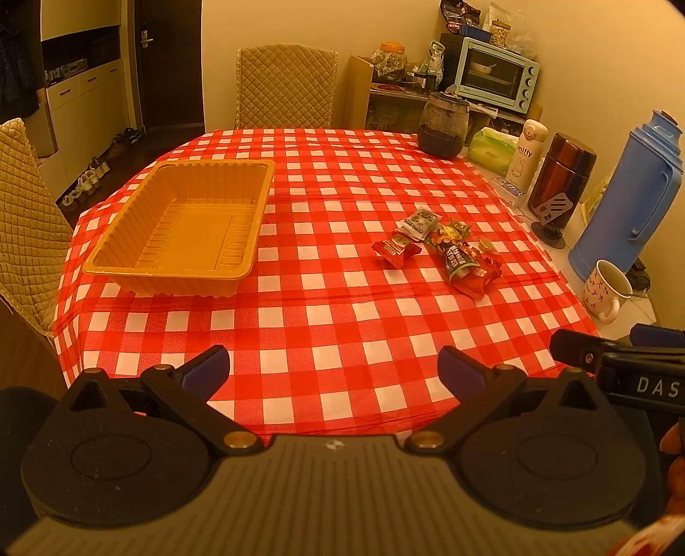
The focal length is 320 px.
I'd like the distance from the camera to the red-checked table at pixel x=326, y=325.
=> approx. 35.4 centimeters
Distance between the red-checked table at pixel x=326, y=325 and point x=173, y=47 please
=> approx. 328.9 centimeters
Depth-wise, point x=364, y=322 or point x=559, y=339: which comes first?
=> point x=559, y=339
Depth estimate for point x=134, y=302, please.
=> approx. 34.1 centimeters
From this vantage point, how far off is point x=418, y=323?
=> approx. 36.6 centimeters
